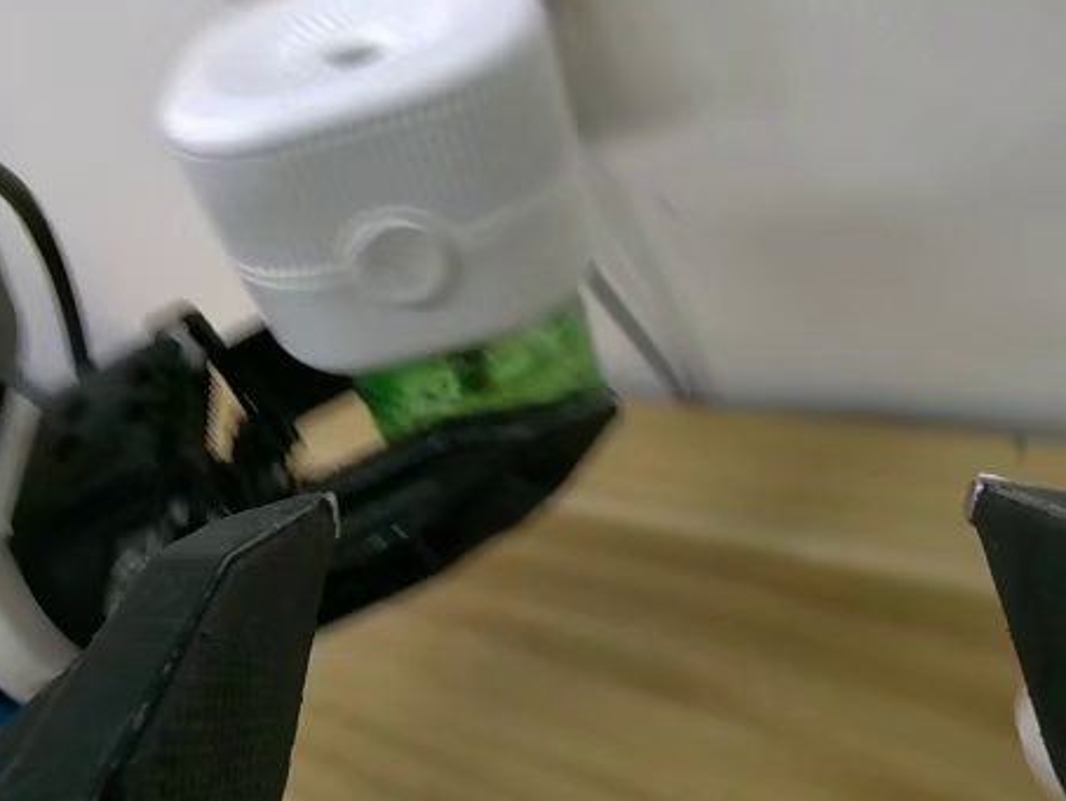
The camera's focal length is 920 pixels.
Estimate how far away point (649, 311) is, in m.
0.352
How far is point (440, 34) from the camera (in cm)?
11.9
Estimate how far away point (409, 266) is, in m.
0.132
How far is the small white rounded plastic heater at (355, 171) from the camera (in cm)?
12.9
